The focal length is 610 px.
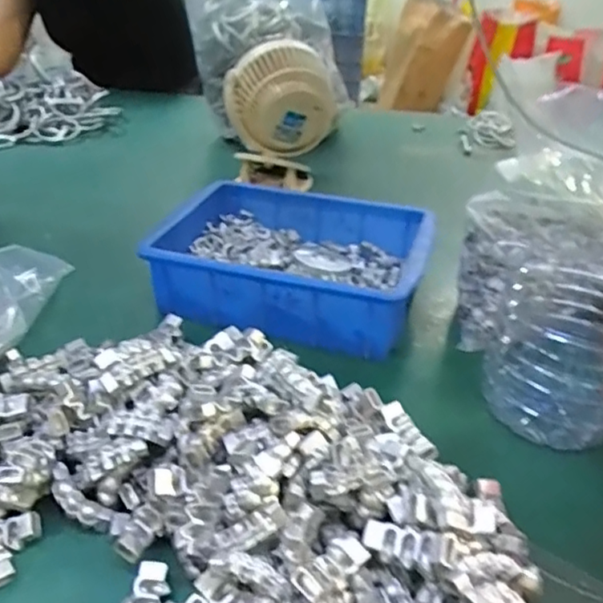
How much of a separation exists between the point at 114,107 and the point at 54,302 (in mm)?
580

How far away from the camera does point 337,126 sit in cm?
103.4

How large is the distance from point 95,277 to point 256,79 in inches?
12.85

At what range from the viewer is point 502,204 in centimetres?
56.8

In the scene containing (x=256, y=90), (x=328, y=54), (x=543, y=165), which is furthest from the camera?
(x=328, y=54)

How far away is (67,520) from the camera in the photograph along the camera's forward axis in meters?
0.373

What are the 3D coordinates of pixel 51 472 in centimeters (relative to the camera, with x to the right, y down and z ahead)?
(-15.4, 10.6, 37.5)

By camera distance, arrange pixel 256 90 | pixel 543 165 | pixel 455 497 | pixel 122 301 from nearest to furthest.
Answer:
pixel 455 497 → pixel 543 165 → pixel 122 301 → pixel 256 90

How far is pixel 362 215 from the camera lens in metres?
0.633

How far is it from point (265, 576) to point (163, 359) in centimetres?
16.2

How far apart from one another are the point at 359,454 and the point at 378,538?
1.77 inches

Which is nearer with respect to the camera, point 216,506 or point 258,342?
point 216,506

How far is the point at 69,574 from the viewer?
0.348 m

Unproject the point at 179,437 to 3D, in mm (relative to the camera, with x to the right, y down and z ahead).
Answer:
(-73, 82, 364)

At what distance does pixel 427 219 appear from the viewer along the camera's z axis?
0.599 meters

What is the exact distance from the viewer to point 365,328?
51.0 centimetres

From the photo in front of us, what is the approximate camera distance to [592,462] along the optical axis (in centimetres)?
43.2

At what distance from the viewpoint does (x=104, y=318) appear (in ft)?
2.080

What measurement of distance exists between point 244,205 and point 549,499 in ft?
1.351

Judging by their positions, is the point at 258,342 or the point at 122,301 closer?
the point at 258,342

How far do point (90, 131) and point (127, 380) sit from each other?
75.0 centimetres

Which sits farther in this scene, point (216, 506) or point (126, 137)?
point (126, 137)

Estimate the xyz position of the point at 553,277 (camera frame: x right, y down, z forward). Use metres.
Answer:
(0.209, -0.020, 0.503)
